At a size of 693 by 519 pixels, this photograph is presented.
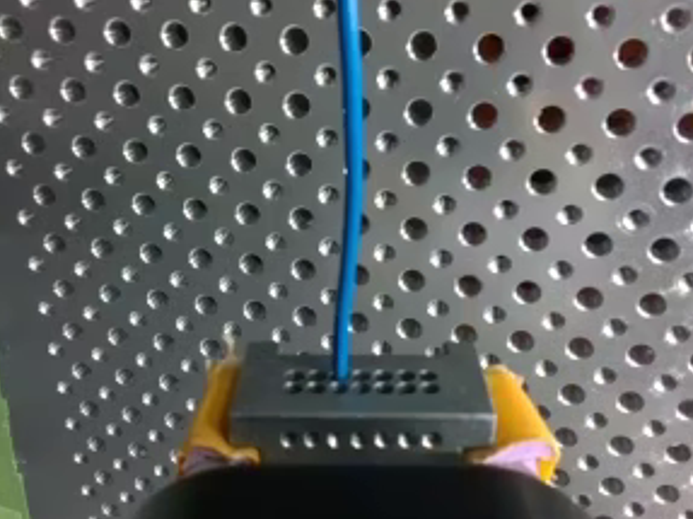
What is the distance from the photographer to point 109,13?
0.788 ft

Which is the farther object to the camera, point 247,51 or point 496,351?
point 496,351

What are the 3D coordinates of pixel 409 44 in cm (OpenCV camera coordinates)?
(1.9, -6.5, 22.4)

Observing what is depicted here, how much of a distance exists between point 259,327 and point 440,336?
0.231 feet

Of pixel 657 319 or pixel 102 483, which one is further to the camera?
pixel 102 483

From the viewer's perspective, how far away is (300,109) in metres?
0.245

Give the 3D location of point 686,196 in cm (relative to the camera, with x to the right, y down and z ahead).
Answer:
(10.6, -1.9, 22.7)

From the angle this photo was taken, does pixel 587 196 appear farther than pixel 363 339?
No

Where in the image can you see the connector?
(363, 401)

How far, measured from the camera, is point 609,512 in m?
0.285

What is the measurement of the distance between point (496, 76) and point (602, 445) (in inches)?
5.69

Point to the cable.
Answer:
(351, 155)

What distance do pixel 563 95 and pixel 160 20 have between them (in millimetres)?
129

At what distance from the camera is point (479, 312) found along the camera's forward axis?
25.9 centimetres

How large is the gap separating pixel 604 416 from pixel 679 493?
0.149 feet

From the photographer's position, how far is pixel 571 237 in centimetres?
23.9

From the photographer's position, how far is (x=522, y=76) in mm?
223

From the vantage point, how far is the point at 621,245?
0.777 feet

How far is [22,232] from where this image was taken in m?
0.287
